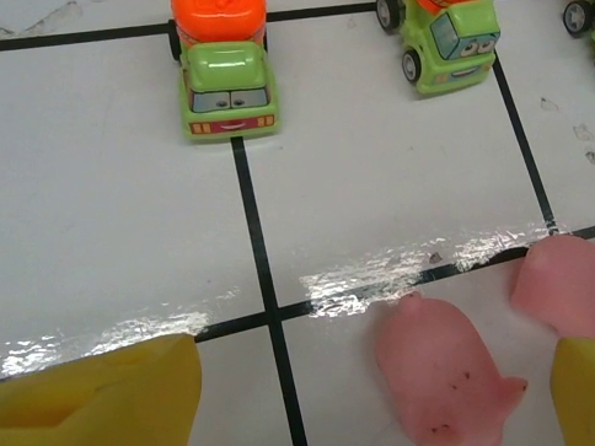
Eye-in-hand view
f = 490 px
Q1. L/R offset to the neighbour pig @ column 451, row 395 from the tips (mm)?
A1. Looks like 20 mm to the right.

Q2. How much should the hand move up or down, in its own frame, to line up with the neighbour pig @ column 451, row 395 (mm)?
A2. Move the gripper 32 mm down.

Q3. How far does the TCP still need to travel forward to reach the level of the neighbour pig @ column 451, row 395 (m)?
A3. 0.018 m or so.

